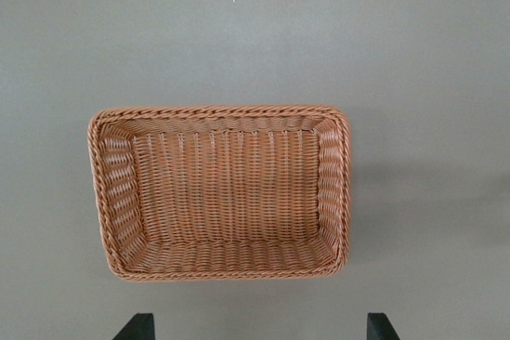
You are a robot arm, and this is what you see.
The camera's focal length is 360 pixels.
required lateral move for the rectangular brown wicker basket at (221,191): left
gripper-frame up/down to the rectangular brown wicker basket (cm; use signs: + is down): -1.8
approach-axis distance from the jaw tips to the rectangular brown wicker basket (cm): 38.5
